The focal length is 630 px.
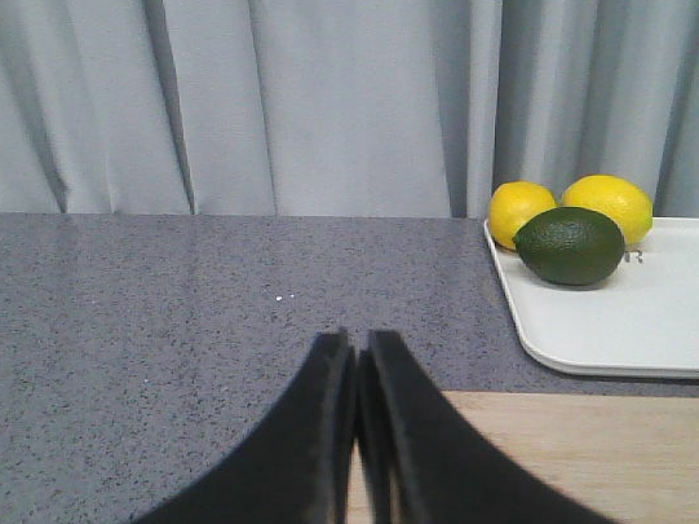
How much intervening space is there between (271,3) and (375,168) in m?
0.191

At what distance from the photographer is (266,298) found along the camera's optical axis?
520 millimetres

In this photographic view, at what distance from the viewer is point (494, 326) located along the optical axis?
18.99 inches

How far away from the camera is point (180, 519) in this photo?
2.51 inches

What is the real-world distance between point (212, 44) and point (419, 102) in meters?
0.207

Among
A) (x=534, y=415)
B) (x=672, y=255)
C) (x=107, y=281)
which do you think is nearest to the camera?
(x=534, y=415)

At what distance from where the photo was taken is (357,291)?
0.532m

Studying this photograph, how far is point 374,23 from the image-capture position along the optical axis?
1.942 feet

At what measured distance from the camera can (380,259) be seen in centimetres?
58.7

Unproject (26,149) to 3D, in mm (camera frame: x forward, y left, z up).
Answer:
(647, 328, 115)

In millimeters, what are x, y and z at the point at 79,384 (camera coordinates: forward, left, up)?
(418, 174, -79)

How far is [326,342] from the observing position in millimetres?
118

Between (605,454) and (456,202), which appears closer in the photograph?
(605,454)

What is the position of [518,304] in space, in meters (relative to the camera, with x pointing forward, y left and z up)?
(0.506, -0.135, -0.034)

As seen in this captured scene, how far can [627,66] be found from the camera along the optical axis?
639 millimetres

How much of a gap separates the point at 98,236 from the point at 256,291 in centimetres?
20.3

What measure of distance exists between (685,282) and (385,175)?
0.969ft

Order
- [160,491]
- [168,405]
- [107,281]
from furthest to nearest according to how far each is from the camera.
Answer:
[107,281], [168,405], [160,491]

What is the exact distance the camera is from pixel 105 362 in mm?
440

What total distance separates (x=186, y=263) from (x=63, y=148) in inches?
7.85

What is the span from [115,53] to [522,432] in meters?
0.493

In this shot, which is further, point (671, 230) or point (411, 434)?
point (671, 230)

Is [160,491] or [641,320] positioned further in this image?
[641,320]
